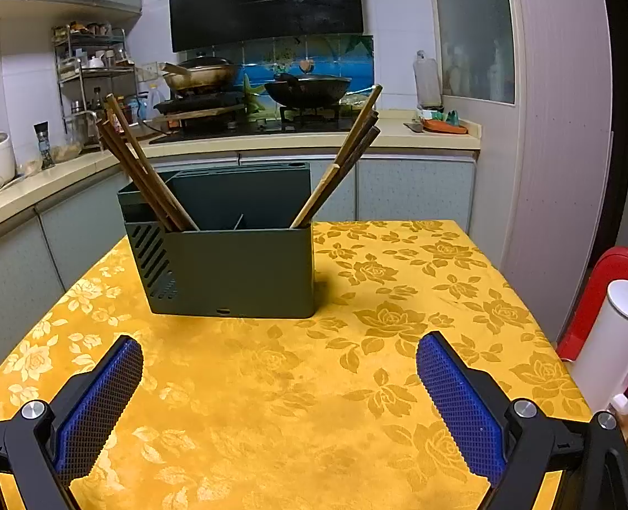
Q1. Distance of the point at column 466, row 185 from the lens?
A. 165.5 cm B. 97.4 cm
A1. B.

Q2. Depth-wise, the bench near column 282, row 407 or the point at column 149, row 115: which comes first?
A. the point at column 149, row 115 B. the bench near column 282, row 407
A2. B.

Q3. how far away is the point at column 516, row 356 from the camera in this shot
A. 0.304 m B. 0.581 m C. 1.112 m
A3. A.

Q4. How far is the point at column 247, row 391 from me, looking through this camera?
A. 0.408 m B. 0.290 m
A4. B.

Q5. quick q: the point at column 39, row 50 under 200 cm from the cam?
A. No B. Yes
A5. B.

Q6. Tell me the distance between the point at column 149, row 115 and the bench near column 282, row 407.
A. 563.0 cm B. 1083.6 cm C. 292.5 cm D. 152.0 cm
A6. D.

